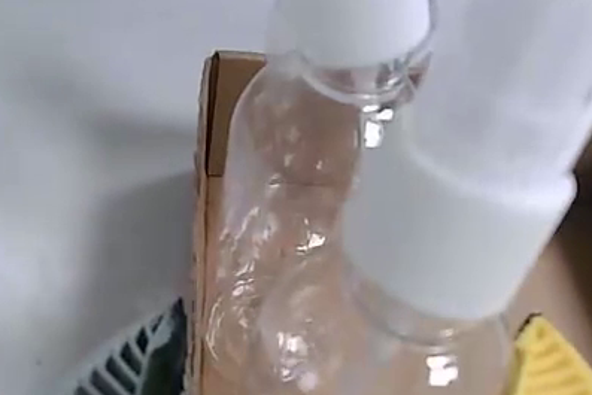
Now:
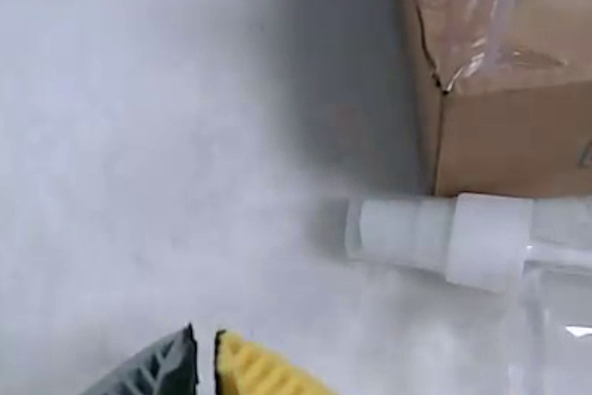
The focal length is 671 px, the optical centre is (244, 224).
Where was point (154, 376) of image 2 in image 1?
on the gripper
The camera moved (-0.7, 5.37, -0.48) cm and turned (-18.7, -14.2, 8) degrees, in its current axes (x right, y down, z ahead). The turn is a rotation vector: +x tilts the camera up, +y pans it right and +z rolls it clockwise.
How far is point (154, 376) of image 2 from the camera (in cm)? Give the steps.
Same point in image 1: it moves with the camera, so can't triangulate
Depth by eye ≈ 11.4 cm
